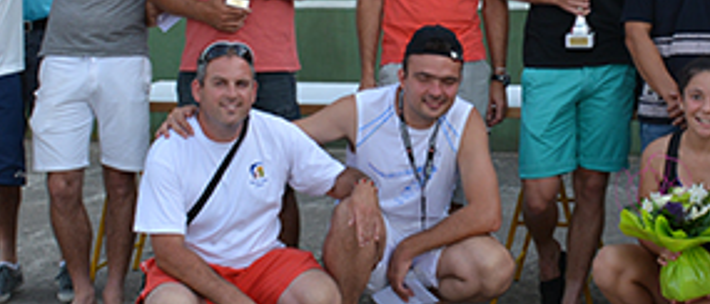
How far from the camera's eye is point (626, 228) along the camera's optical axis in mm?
3719

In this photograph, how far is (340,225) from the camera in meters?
3.98

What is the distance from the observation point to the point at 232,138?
4043mm

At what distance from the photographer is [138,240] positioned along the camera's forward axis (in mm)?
5676

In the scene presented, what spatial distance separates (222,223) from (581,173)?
1379 mm

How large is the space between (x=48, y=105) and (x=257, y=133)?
1.03m

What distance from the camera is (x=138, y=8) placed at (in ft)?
15.6

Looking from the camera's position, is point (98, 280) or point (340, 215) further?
point (98, 280)

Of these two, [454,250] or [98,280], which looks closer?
[454,250]

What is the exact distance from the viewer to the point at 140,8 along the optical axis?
475 centimetres

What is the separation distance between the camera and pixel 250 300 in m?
3.85

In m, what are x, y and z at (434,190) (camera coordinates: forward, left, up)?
(4.27, -0.29, -0.14)

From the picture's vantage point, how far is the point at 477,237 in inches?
164

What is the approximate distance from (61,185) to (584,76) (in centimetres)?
203

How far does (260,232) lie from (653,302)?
52.3 inches

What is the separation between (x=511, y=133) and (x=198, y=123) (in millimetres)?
4669

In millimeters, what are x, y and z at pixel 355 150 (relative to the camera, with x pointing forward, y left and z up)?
(4332, -4, 5)

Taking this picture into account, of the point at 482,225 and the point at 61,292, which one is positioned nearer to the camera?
the point at 482,225

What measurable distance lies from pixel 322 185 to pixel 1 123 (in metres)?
1.39

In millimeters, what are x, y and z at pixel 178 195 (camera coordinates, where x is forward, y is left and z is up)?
(3921, 560, -137)

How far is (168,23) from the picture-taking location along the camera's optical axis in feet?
15.9
